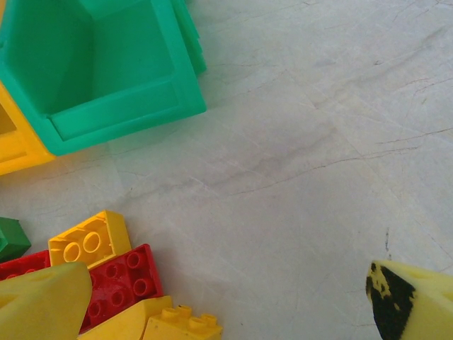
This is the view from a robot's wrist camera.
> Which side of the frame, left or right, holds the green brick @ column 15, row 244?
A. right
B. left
B
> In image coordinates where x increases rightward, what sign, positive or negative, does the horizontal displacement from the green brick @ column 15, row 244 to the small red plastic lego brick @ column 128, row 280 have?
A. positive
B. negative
A
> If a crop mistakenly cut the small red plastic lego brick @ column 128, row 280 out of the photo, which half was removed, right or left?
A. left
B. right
A
